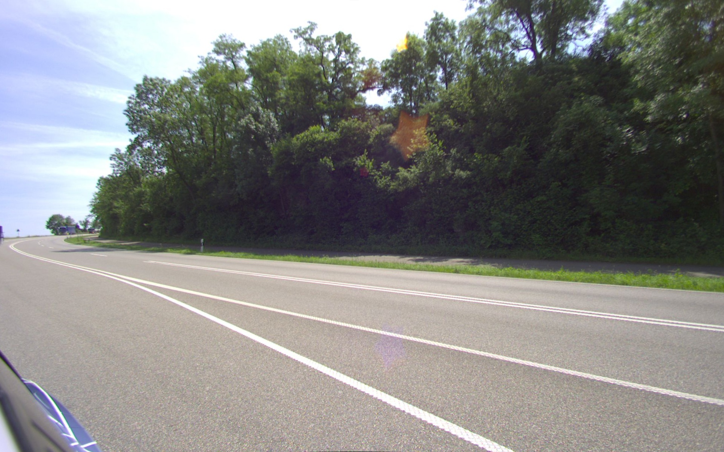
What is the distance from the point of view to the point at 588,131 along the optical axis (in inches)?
680

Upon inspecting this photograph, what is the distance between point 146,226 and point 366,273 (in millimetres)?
53943

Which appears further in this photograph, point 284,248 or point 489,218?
point 284,248

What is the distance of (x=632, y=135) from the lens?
1587 centimetres

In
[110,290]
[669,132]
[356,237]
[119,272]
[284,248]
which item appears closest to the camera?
[110,290]

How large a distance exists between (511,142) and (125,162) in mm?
64338

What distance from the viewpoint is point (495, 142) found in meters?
21.9

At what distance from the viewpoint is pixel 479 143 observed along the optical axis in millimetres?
21383

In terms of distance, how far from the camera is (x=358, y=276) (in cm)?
1191

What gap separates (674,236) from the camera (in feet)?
50.4

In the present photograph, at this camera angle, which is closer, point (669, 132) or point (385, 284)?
point (385, 284)

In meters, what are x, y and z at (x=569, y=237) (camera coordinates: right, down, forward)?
(9.80, 0.57, 17.27)

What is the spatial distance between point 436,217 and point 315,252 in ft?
30.6

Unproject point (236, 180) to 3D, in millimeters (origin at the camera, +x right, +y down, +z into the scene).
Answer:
(-11782, -4249, 36978)

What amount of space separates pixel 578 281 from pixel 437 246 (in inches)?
454

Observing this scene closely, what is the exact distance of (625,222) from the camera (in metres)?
16.0

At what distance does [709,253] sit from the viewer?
51.9 feet

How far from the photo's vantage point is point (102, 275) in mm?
13405

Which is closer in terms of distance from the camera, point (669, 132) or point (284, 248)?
point (669, 132)

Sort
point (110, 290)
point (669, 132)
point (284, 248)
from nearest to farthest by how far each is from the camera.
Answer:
point (110, 290)
point (669, 132)
point (284, 248)

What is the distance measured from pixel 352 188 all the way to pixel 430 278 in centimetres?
1627

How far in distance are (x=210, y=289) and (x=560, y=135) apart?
16417mm

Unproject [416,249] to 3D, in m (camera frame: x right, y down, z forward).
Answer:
(3.48, 1.42, 21.79)
